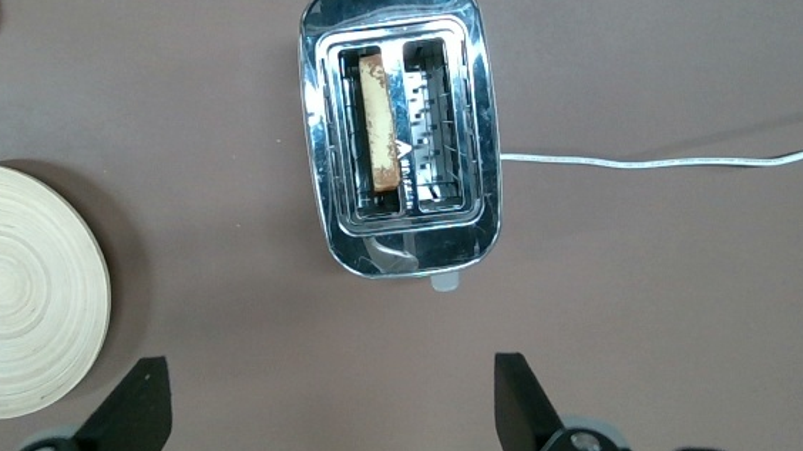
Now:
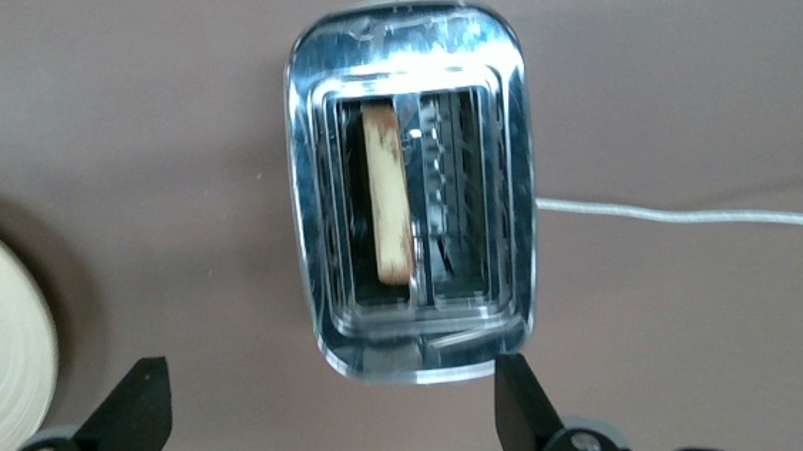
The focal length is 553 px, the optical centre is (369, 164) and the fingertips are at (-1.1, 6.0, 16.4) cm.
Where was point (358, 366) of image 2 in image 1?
[361, 263]
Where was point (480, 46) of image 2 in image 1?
[446, 4]
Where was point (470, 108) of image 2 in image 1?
[444, 61]
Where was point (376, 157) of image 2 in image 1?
[367, 83]
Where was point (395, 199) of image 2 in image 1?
[382, 115]
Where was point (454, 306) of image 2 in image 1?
[436, 212]
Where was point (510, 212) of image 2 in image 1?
[476, 134]
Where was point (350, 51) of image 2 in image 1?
[347, 12]
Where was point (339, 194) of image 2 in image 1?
[342, 126]
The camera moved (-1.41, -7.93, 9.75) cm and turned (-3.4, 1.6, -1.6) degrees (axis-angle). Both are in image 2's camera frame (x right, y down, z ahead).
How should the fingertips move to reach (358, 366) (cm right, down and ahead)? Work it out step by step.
In image 1: (361, 263)
Lens distortion: small
Without the rotation = (361, 263) rotated by (3.4, -1.6, 1.6) degrees = (343, 229)
Shift in y = 229 - 366 = -137 px
Pixels from centre = 229 - 164 = 65 px
Depth = (focal length · move down - pixels from centre · move ahead) / shift = (553 · (-7.93) - 65 · 9.75) / (-137) = (-4385.29 - 633.75) / (-137) = -5019.04 / (-137) = 36.6 cm
Right of the camera = (x - centre x) · depth / focal length = (358 - 369) · 36.6 / 553 = -0.7 cm
Down from the camera = (y - centre y) · depth / focal length = (366 - 164) · 36.6 / 553 = 13.4 cm
Offset = (right, down, depth) - fingertips = (-0.7, 13.4, 36.6) - (-1.1, 6.0, 16.4) = (0.4, 7.4, 20.2) cm
Would closing now pinch that exact spot? no
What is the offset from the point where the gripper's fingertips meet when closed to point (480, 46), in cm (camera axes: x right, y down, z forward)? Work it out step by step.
In image 1: (446, 4)
Lens distortion: small
Without the rotation = (446, 4) rotated by (3.4, -1.6, 1.6) degrees = (437, -30)
Shift in y = -30 - 46 = -76 px
Pixels from centre = -30 - 164 = -194 px
Depth = (focal length · move down - pixels from centre · move ahead) / shift = (553 · (-7.93) - (-194) · 9.75) / (-76) = (-4385.29 - (-1891.5)) / (-76) = -2493.79 / (-76) = 32.8 cm
Right of the camera = (x - centre x) · depth / focal length = (480 - 369) · 32.8 / 553 = 6.6 cm
Down from the camera = (y - centre y) · depth / focal length = (46 - 164) · 32.8 / 553 = -7.0 cm
Offset = (right, down, depth) - fingertips = (6.6, -7.0, 32.8) - (-1.1, 6.0, 16.4) = (7.7, -13.0, 16.4) cm
Would closing now pinch that exact spot? no
